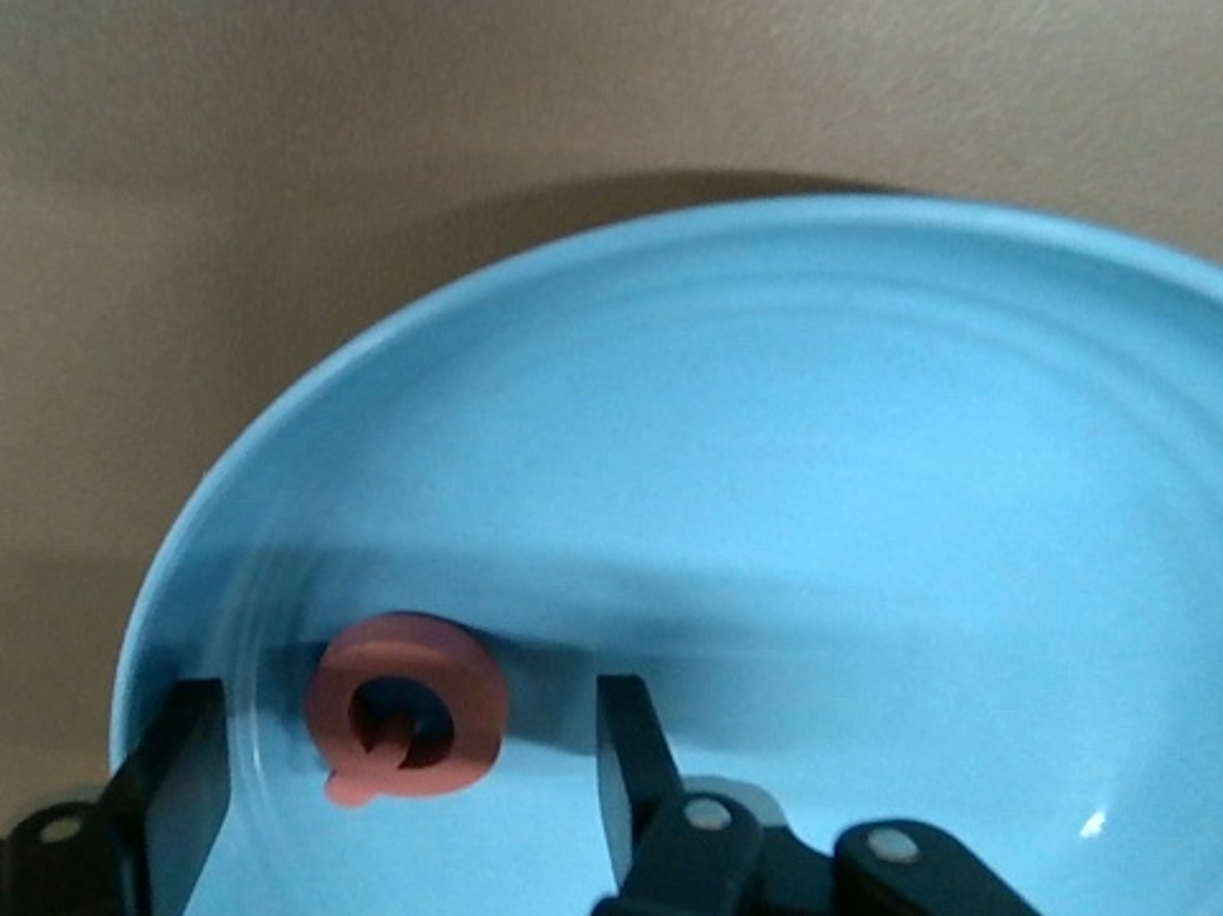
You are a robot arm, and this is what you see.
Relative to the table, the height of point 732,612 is 0.0cm.
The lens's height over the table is 13.2cm.
